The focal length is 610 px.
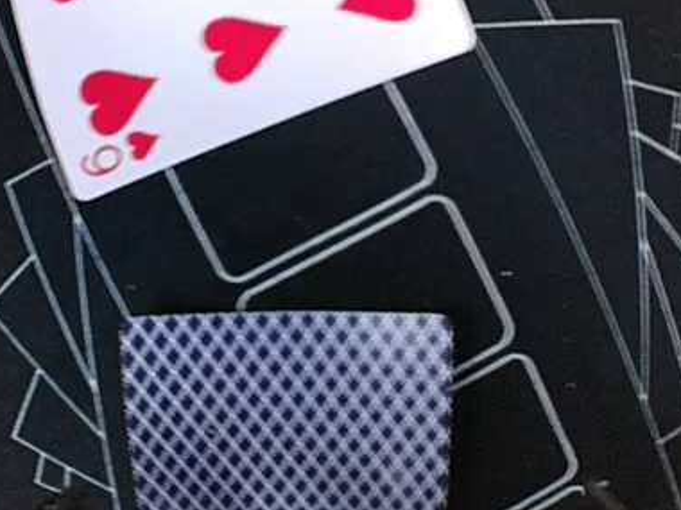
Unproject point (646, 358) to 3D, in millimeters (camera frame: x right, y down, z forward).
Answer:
(66, 23, 120)

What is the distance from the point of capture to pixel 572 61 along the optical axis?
0.375ft

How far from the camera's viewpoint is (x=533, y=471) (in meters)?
0.12

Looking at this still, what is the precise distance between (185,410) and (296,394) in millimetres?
21

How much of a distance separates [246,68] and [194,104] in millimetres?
12

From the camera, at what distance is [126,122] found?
0.361 feet

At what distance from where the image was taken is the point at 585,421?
0.12 metres

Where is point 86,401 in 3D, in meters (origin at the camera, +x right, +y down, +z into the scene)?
(-0.051, 0.030, 0.114)

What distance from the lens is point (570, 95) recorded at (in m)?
0.12

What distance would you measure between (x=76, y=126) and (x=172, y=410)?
0.06m

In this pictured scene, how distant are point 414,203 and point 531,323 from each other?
0.111ft

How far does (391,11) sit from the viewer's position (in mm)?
111

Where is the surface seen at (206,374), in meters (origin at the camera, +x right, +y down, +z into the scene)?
(-0.024, 0.022, 0.108)

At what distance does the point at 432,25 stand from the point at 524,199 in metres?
0.04

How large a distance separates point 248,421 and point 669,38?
0.12 meters

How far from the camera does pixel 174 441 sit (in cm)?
10.9

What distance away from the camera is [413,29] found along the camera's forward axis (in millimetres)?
112

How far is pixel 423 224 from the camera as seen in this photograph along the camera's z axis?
115 mm
